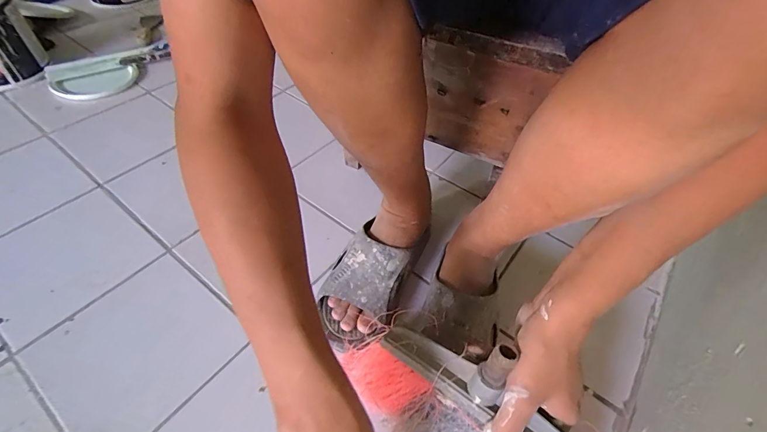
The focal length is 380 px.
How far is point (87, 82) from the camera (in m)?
0.84
